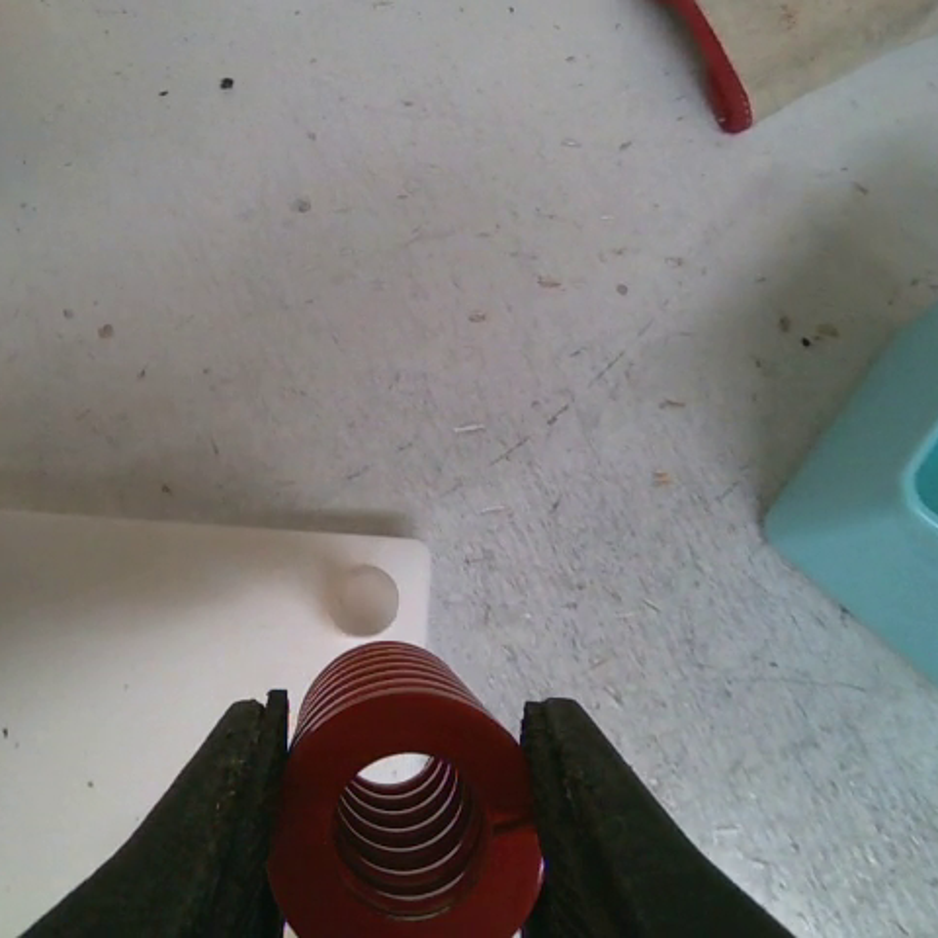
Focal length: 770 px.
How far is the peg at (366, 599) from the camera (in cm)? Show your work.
True size ~ 1.7 cm
Endpoints: (333, 599), (397, 599)
Size in pixels = 397 - 333 = 64 px
Depth = focal length * true size / size in pixels = 770 * 1.7 / 64 = 20.5 cm
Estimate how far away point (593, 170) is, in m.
0.248
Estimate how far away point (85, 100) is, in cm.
23.5
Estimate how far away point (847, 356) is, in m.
0.244
